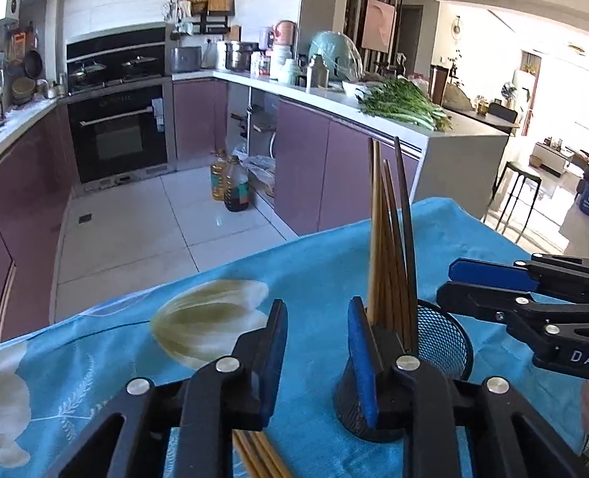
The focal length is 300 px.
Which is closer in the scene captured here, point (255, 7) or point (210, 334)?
point (210, 334)

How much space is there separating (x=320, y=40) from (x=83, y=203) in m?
1.961

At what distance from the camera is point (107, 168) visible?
6.367ft

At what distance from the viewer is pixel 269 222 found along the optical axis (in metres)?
1.783

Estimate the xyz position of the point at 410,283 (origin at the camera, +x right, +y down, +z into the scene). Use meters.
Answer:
(0.081, 0.032, 0.198)

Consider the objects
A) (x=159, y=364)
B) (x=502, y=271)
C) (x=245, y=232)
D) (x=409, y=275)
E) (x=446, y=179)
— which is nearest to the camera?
(x=502, y=271)

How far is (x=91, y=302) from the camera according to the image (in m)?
1.167

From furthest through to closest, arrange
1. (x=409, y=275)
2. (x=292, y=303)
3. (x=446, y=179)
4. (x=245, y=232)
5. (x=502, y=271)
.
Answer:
(x=245, y=232)
(x=446, y=179)
(x=292, y=303)
(x=409, y=275)
(x=502, y=271)

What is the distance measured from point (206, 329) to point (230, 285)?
0.061 m

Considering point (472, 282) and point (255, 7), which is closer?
point (472, 282)

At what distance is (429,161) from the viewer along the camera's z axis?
2.379 ft

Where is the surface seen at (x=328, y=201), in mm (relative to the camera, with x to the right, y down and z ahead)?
(131, -146, 1171)

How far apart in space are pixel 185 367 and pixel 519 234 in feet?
9.172

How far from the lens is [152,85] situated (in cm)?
179.4

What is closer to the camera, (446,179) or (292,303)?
(292,303)

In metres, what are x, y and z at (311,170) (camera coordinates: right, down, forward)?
(0.069, -0.282, 1.219)

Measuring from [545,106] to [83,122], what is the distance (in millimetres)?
6480

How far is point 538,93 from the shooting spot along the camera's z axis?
11.854 ft

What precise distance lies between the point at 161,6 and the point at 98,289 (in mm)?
2314

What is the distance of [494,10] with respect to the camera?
264.2 cm

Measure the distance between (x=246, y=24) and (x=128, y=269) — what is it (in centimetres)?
208.6

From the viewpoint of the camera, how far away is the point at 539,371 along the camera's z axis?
0.234 m

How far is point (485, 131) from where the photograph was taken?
870 mm
